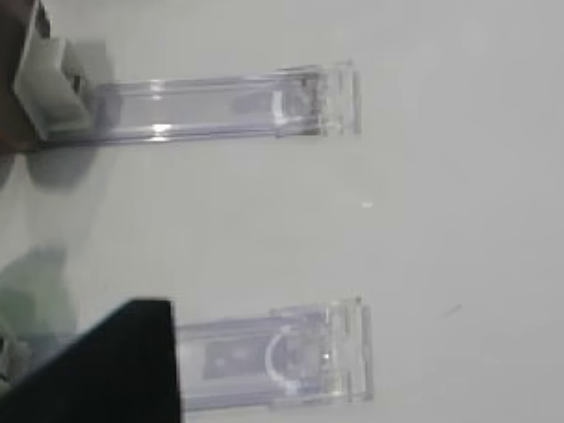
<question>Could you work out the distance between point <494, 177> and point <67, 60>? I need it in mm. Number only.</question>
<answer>188</answer>
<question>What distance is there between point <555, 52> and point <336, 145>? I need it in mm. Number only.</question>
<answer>115</answer>
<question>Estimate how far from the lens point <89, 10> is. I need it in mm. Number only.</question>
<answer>468</answer>
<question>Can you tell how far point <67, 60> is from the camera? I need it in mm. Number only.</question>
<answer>398</answer>
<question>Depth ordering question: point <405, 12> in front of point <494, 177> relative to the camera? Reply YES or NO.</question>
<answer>NO</answer>
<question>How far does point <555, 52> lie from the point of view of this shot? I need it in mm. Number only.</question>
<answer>414</answer>
